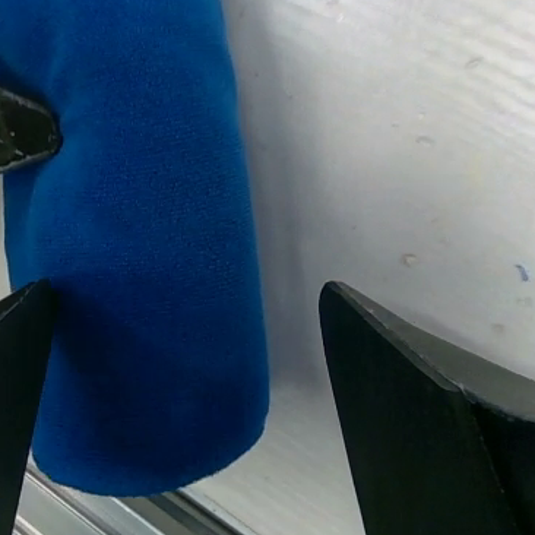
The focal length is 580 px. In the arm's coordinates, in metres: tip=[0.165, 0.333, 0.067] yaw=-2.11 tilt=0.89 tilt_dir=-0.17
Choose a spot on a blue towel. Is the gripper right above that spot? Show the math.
Blue towel: at (89, 2)
Going straight down, the gripper lands at: (186, 296)
Gap right in the picture: about -0.024 m
Gap up in the picture: about 0.075 m
Picture right, in the arm's axes = (cos(yaw), sin(yaw)) = (cos(-2.11), sin(-2.11)) = (-0.513, -0.858)
Picture up, in the arm's axes = (-sin(yaw), cos(yaw)) = (0.858, -0.513)
Move = gap right * picture right + gap up * picture up = -0.024 * (-0.513, -0.858) + 0.075 * (0.858, -0.513) = (0.077, -0.018) m
New position = tip + move = (0.165, 0.333) + (0.077, -0.018) = (0.242, 0.315) m
Distance to move = sqrt(0.077^2 + (-0.018)^2) = 0.079 m
Lined up (within 0.02 m)? 0.079 >= 0.02, so no
